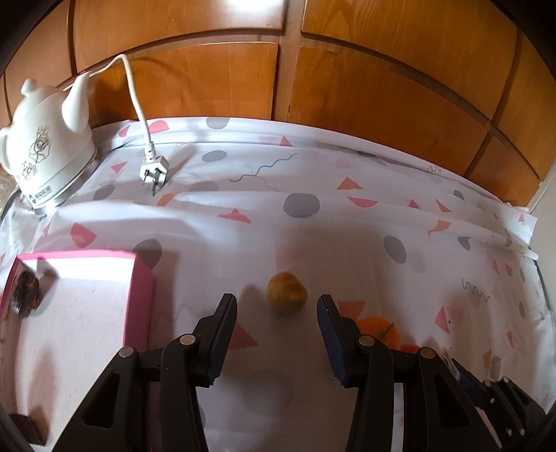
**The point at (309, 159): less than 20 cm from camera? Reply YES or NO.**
NO.

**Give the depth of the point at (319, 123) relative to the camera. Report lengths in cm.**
About 27.2 cm.

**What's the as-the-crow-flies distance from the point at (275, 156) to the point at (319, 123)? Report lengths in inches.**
About 3.9 in.

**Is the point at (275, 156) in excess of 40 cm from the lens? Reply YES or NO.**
NO.

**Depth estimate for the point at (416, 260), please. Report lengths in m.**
About 0.180 m.

